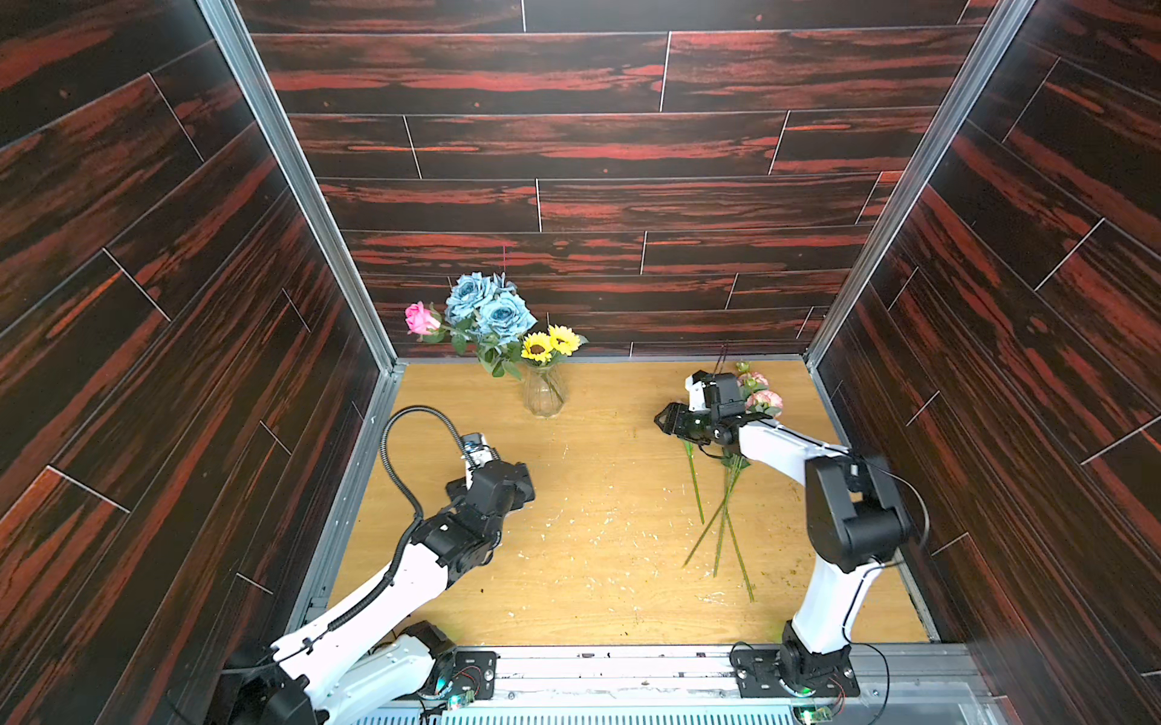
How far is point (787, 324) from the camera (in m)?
1.18
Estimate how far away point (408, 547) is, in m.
0.55
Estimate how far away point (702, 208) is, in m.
0.91
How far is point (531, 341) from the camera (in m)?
0.96
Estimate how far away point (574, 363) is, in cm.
121.8
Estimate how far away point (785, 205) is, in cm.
91.5
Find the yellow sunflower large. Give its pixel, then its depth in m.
(536, 346), 0.964 m
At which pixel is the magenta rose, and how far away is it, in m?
(420, 320), 0.744 m
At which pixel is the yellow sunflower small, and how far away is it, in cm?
(565, 339), 96.2 cm
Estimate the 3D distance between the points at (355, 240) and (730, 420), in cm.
87.2
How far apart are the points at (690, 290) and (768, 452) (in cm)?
54.2
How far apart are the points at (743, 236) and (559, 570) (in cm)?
80.1
